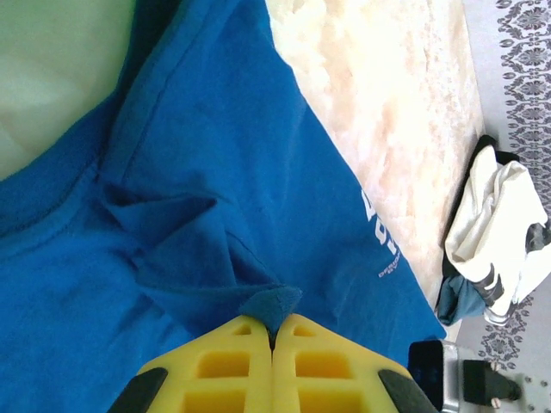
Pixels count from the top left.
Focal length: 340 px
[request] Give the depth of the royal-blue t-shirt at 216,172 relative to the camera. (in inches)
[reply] about 6.5 inches
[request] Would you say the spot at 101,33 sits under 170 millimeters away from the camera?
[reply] yes
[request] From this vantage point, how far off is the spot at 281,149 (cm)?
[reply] about 19.2 centimeters
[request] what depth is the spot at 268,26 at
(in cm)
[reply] about 16.1 centimeters
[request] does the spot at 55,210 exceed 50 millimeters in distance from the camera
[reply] yes
